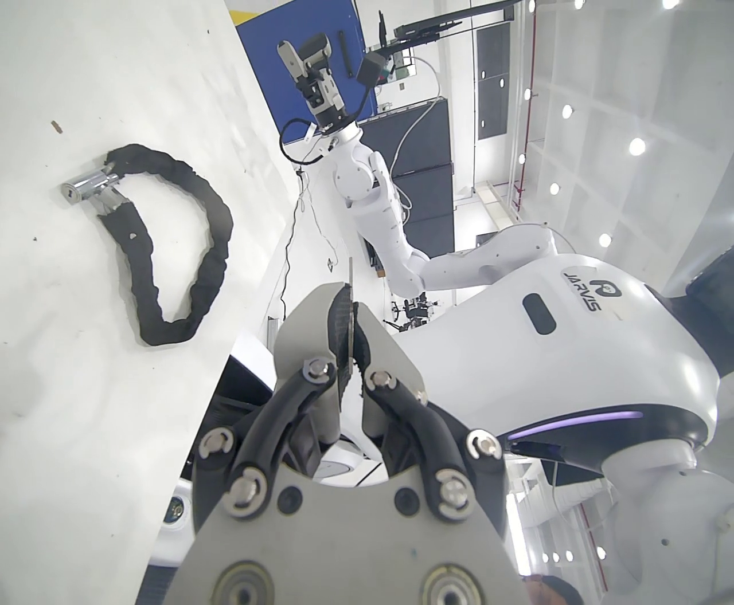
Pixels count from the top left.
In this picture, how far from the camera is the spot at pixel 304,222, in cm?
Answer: I'd estimate 242.6 cm.
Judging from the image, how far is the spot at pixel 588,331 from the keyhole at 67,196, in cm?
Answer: I get 52.7 cm.
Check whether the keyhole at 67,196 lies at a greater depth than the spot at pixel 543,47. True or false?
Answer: false
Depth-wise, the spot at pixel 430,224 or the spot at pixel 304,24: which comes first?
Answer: Going with the spot at pixel 304,24.
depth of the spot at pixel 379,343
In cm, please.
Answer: Roughly 10.8 cm from the viewpoint.
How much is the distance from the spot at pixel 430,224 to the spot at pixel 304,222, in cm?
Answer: About 280.1 cm.
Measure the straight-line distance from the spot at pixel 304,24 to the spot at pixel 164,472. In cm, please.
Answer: ~128.2 cm
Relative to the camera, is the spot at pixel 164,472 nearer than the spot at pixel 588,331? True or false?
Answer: true
